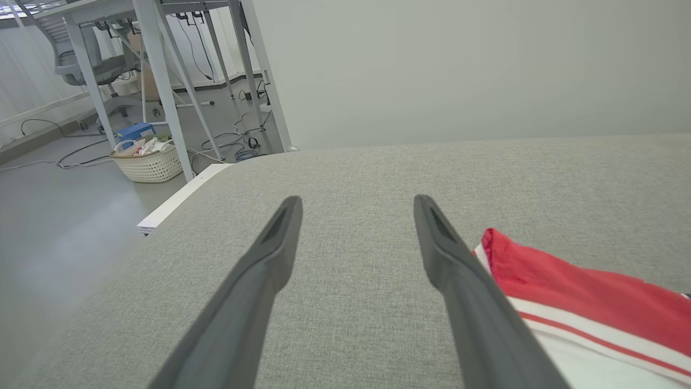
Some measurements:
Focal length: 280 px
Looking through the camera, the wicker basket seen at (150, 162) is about 1279 millimetres away.
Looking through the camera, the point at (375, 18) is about 569 millimetres away.
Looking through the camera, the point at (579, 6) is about 472 millimetres away.
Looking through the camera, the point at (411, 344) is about 201 millimetres away.
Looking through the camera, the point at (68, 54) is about 2038 millimetres away.
